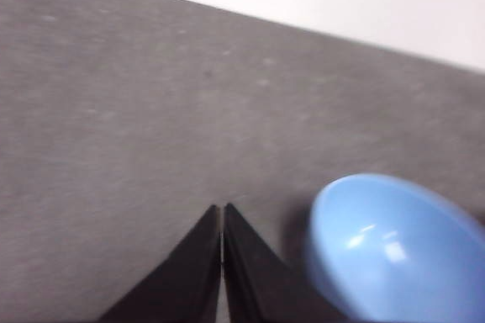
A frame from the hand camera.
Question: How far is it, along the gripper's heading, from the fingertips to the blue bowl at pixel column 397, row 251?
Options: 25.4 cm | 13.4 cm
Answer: 13.4 cm

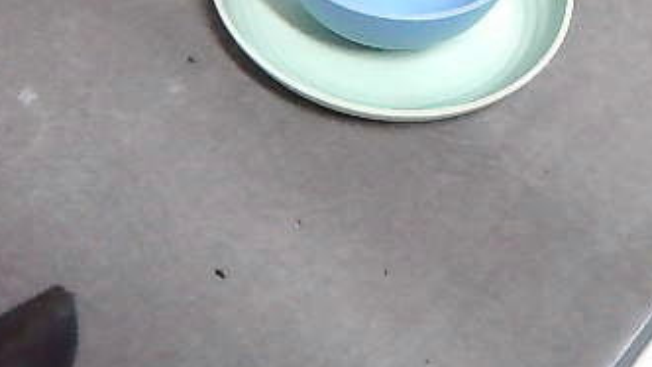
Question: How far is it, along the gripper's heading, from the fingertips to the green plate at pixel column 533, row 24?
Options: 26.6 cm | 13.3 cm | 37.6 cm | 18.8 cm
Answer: 37.6 cm

